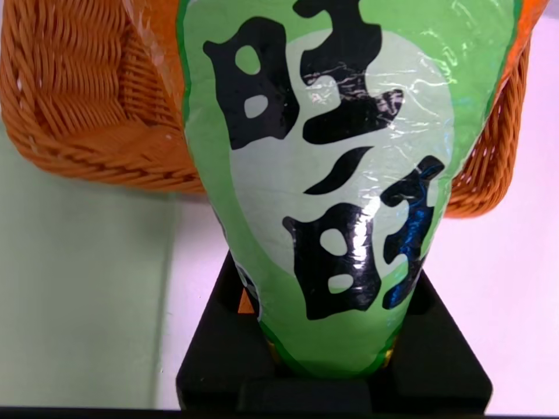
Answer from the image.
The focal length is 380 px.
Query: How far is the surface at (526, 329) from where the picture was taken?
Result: about 35.3 centimetres
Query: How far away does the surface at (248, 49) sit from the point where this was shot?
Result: about 5.2 centimetres
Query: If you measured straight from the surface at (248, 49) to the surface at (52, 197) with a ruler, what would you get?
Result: about 26.2 centimetres
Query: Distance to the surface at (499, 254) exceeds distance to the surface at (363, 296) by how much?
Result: about 28.4 centimetres
